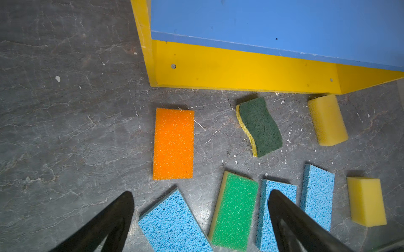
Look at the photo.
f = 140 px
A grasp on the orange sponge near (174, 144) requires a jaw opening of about 0.07 m.
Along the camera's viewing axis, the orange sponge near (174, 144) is 0.25 m out.
